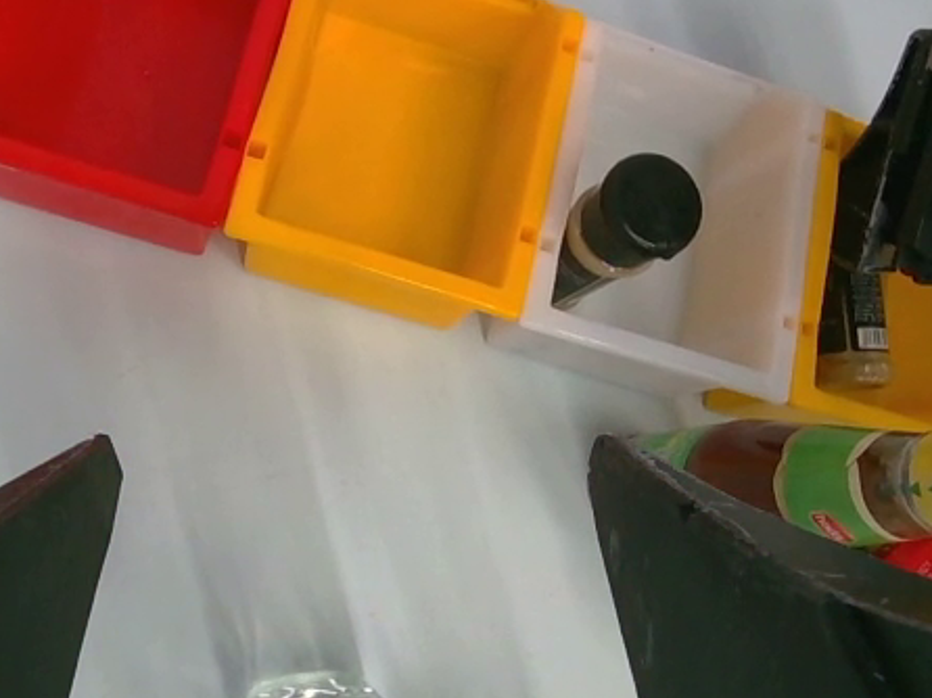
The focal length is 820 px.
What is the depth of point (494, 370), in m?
0.40
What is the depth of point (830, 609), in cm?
7.4
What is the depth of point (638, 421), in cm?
40.6
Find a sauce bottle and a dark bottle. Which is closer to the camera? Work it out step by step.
Sauce bottle: pixel (851, 485), depth ≈ 24.7 cm
Dark bottle: pixel (638, 218), depth ≈ 30.4 cm
Comparison: 24.7 < 30.4
Closer: sauce bottle
